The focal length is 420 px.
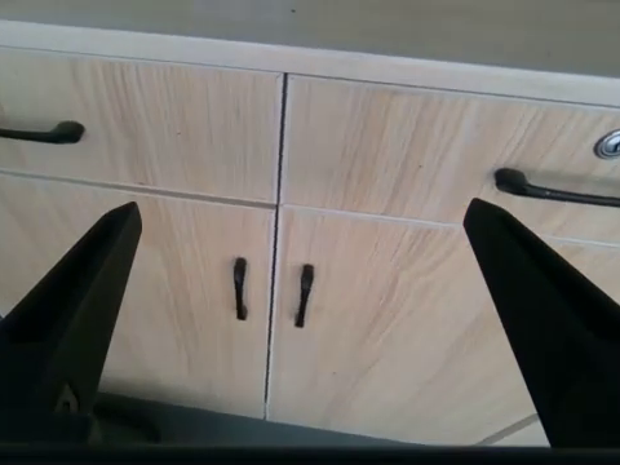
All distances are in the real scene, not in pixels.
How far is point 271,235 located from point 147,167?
13.2 cm

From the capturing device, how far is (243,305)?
0.541 m

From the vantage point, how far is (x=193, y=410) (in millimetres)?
1023

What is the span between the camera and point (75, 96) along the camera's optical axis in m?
0.281

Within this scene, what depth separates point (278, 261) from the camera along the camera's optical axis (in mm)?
446

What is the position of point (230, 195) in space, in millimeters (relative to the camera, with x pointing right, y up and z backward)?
(-69, 31, -360)

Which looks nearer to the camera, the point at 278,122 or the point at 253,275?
the point at 278,122

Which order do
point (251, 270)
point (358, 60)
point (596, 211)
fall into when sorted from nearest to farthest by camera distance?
point (358, 60) < point (596, 211) < point (251, 270)

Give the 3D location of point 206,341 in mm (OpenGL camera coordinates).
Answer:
(-166, -174, -660)

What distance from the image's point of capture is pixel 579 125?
30.2 cm

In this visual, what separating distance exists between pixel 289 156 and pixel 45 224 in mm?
273

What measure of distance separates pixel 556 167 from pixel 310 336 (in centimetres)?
38.9

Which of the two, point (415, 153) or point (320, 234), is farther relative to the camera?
point (320, 234)

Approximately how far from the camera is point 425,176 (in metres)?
0.336

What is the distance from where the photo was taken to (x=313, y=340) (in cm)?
62.3

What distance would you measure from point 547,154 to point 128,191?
1.088 ft

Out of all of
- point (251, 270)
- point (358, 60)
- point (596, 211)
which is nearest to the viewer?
point (358, 60)

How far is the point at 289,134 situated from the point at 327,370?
1.707 ft

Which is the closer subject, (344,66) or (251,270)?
(344,66)

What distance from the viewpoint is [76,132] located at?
303 millimetres

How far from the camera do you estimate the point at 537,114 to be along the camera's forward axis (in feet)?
0.966

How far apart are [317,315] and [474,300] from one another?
0.189 meters

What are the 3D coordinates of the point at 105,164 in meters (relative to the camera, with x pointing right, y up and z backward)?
(-0.168, 0.055, -0.334)
